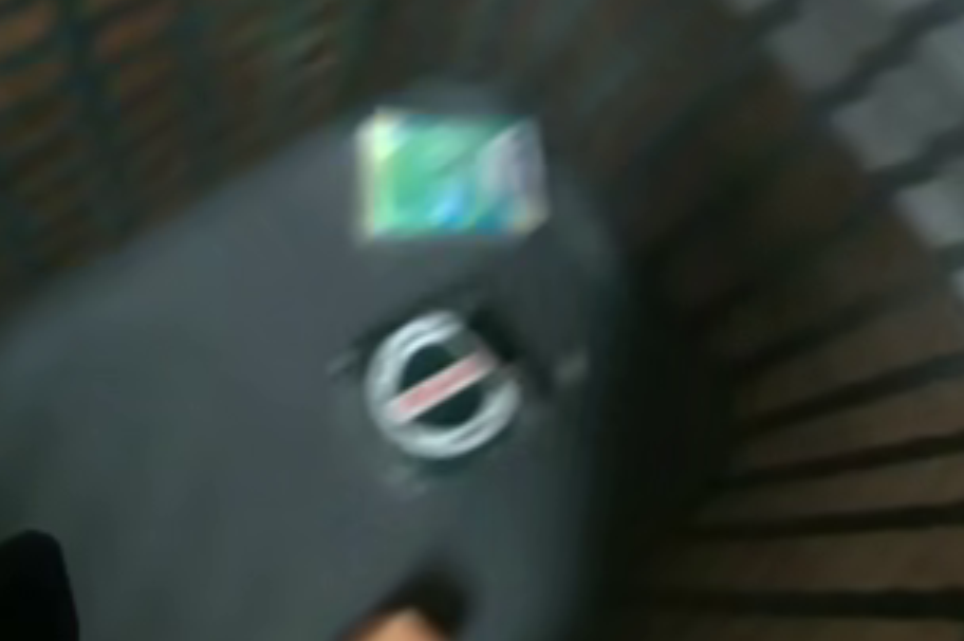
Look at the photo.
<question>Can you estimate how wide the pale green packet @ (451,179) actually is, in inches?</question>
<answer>2.1 in.</answer>
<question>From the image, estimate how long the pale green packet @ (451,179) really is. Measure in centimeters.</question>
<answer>8.0 cm.</answer>
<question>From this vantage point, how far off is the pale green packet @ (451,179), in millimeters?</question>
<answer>444 mm.</answer>
